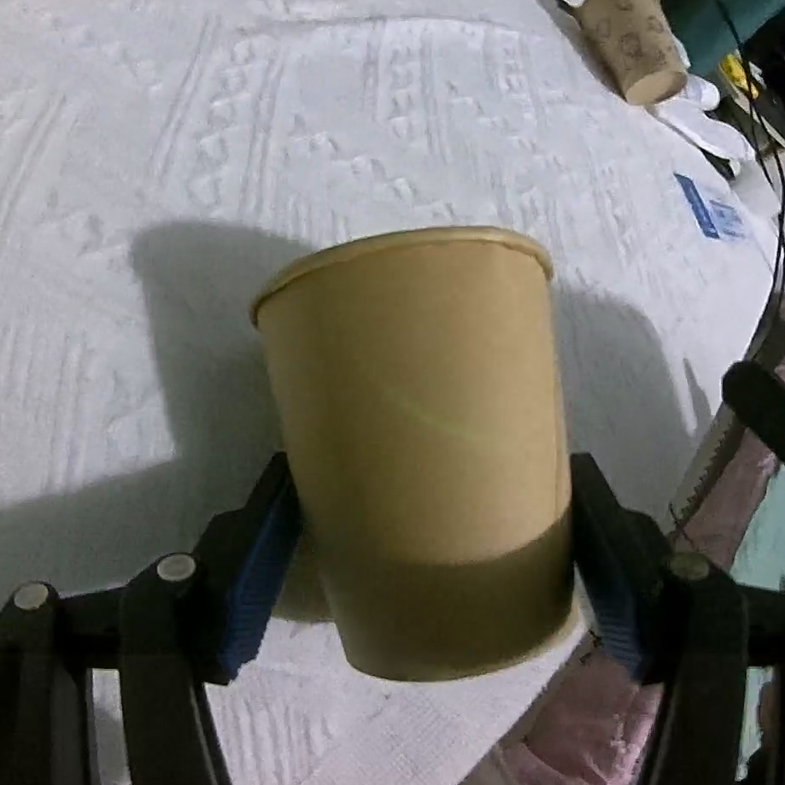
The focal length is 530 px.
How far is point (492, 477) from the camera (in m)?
0.086
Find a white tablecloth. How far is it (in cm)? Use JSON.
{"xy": [93, 155], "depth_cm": 12.6}
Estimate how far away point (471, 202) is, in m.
0.205
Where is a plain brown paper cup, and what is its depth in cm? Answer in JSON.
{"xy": [419, 429], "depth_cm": 8.6}
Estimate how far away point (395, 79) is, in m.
0.213
